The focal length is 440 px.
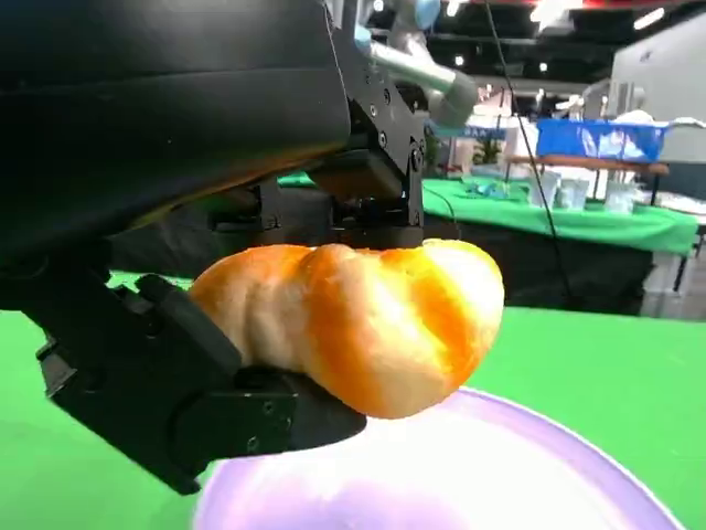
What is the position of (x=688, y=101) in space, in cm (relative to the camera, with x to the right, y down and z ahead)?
(80.5, -40.6, 104.8)

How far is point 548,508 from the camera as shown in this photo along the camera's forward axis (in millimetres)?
207

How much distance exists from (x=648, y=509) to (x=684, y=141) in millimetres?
1135

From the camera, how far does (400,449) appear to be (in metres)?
0.241

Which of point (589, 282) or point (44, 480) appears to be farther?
point (589, 282)

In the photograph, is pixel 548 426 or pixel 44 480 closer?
pixel 44 480

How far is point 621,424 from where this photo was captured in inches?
11.27

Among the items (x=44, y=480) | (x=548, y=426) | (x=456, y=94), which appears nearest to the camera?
(x=44, y=480)

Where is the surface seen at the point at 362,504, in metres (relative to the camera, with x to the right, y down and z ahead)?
(0.002, 0.112, 0.203)

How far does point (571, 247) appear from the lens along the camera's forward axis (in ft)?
2.665

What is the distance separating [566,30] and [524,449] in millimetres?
5390

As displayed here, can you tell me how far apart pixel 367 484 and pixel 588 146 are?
87.5cm

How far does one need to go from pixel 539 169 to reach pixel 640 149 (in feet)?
0.612

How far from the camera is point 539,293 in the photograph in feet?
2.765

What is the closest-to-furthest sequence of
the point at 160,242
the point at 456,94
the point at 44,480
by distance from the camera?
the point at 44,480 < the point at 160,242 < the point at 456,94

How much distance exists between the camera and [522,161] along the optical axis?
3.769ft

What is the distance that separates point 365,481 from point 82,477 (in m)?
0.141

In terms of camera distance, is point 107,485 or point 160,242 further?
point 160,242

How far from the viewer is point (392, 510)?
20.1cm

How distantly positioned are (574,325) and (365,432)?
0.312 meters

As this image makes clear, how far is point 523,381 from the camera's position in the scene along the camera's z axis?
0.336m

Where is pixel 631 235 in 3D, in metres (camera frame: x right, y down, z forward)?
(0.494, -0.056, 0.781)

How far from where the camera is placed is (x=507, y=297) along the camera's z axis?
84.9 centimetres
